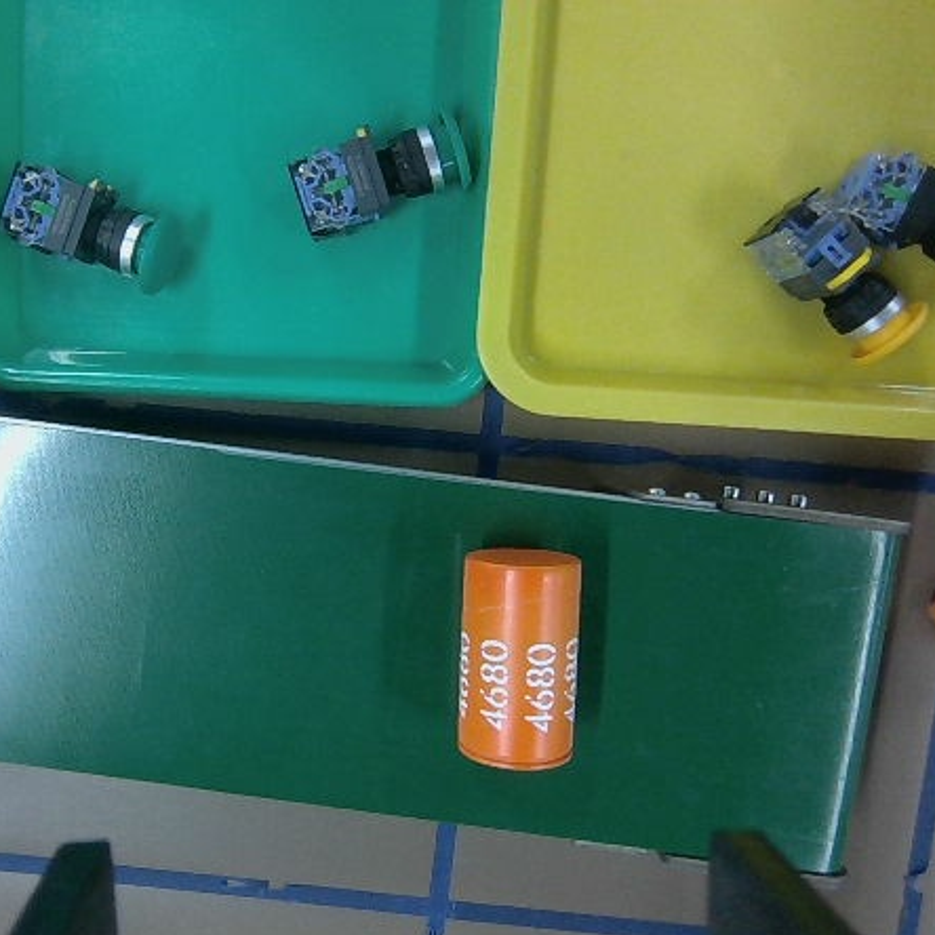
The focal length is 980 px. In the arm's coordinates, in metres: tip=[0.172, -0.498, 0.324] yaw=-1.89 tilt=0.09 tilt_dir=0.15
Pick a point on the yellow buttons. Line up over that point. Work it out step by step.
Yellow buttons: at (824, 262)
Going straight down, the gripper lands at: (387, 622)
Gap right in the image ≈ 0.194 m
Gap up in the image ≈ 0.153 m
Image right, in the arm's axes = (cos(yaw), sin(yaw)) = (cos(-1.89), sin(-1.89)) = (-0.314, -0.949)
Image up, in the arm's axes = (-sin(yaw), cos(yaw)) = (0.949, -0.314)
Move = gap right × image right + gap up × image up = 0.194 × (-0.314, -0.949) + 0.153 × (0.949, -0.314) = (0.084, -0.232) m
New position = tip + move = (0.172, -0.498) + (0.084, -0.232) = (0.256, -0.730) m
Distance to move = √(0.084² + (-0.232)²) = 0.247 m
Already lined up (within 0.02 m)? 0.247 ≥ 0.02, so no
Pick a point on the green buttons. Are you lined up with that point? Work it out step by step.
Green buttons: at (78, 211)
Going straight down, the gripper lands at: (387, 622)
Gap right in the image ≈ -0.136 m
Gap up in the image ≈ 0.184 m
Image right, in the arm's axes = (cos(yaw), sin(yaw)) = (cos(-1.89), sin(-1.89)) = (-0.314, -0.949)
Image up, in the arm's axes = (-sin(yaw), cos(yaw)) = (0.949, -0.314)
Move = gap right × image right + gap up × image up = -0.136 × (-0.314, -0.949) + 0.184 × (0.949, -0.314) = (0.217, 0.071) m
New position = tip + move = (0.172, -0.498) + (0.217, 0.071) = (0.389, -0.427) m
Distance to move = √(0.217² + 0.071²) = 0.228 m
Lined up (within 0.02 m)? 0.228 ≥ 0.02, so no
